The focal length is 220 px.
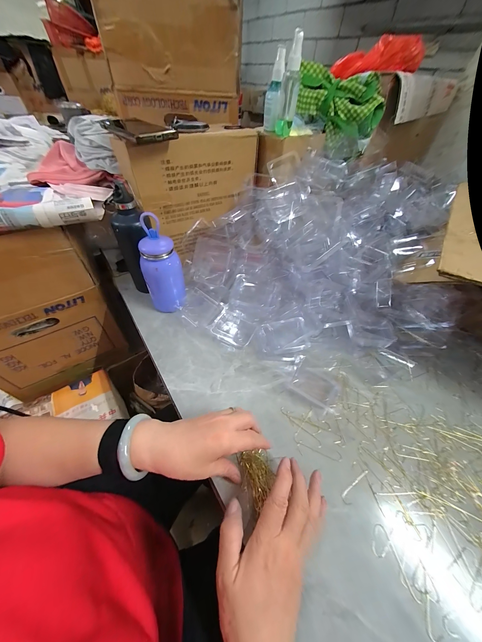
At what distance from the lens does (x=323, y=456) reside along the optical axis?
0.308 metres

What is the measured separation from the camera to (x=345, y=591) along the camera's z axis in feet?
0.750

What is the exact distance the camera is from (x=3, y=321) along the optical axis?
0.469m

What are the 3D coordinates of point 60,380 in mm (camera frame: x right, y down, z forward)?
(-547, 181, 653)

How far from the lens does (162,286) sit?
0.426 metres

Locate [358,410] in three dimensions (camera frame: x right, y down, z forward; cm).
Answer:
(19.2, 14.8, 35.4)

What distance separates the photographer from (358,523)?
26.4 cm

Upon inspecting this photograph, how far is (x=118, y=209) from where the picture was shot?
394 millimetres

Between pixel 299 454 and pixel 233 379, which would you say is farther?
pixel 233 379

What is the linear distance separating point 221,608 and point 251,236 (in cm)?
53.9

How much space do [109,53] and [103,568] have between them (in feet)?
3.146

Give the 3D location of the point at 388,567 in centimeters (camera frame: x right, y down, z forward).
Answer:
(16.5, 27.6, 24.1)

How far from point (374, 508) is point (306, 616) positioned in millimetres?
133

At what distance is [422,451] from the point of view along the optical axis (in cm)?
32.0

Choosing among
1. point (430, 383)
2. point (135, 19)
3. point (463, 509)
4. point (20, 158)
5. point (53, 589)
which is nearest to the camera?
point (53, 589)

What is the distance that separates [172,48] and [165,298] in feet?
1.927

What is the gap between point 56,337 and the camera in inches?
22.23

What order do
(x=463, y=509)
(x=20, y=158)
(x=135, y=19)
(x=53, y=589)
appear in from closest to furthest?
(x=53, y=589) → (x=463, y=509) → (x=135, y=19) → (x=20, y=158)

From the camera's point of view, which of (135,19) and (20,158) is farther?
(20,158)

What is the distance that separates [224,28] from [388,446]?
2.996 ft

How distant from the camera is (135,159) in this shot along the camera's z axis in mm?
396

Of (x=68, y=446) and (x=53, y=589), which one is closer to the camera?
(x=53, y=589)

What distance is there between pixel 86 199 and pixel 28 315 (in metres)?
0.306
